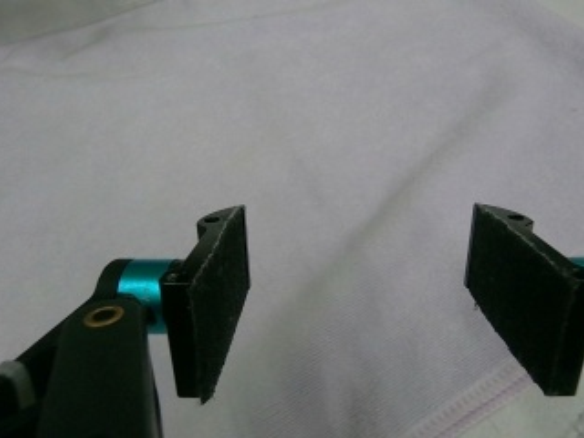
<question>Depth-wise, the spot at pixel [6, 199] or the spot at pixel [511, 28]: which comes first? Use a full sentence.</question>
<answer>In this photo, of the spot at pixel [6, 199] and the spot at pixel [511, 28], the one closer to the camera is the spot at pixel [6, 199].</answer>
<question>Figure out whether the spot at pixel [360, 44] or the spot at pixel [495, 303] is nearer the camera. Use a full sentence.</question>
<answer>Depth-wise, of the spot at pixel [495, 303] and the spot at pixel [360, 44], the nearer is the spot at pixel [495, 303].</answer>
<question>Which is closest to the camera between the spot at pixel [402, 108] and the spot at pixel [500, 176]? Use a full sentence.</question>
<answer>When the spot at pixel [402, 108] and the spot at pixel [500, 176] are compared by distance to the camera, the closer is the spot at pixel [500, 176].</answer>
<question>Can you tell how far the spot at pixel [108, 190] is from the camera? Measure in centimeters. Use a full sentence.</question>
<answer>The spot at pixel [108, 190] has a depth from the camera of 22.0 cm.</answer>
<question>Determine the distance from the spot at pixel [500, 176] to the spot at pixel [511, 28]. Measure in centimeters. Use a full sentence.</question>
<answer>The actual distance between the spot at pixel [500, 176] and the spot at pixel [511, 28] is close to 13.4 cm.</answer>
